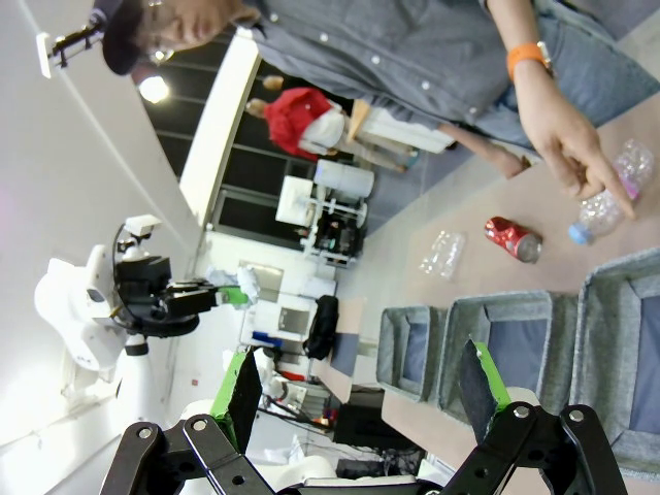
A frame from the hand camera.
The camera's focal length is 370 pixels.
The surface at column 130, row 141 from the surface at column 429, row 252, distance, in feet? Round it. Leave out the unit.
8
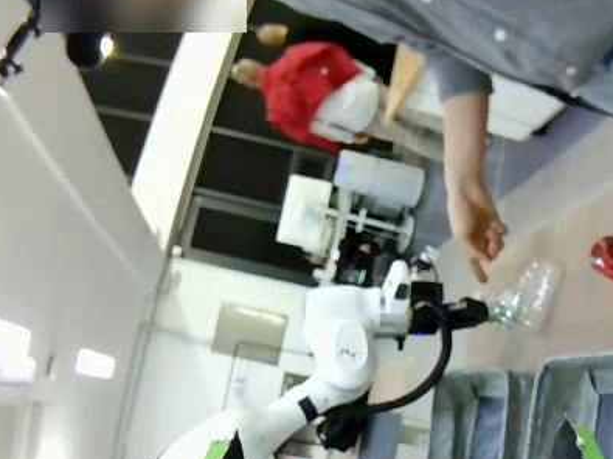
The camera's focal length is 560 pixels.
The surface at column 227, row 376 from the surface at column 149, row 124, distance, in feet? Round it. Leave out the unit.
10
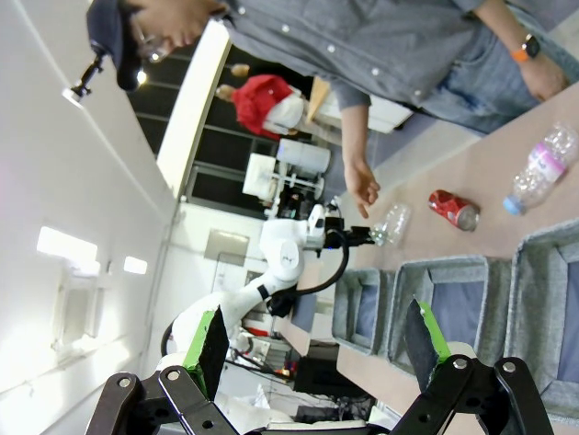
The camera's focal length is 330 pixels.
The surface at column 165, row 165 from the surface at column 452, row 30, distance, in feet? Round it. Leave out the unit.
19
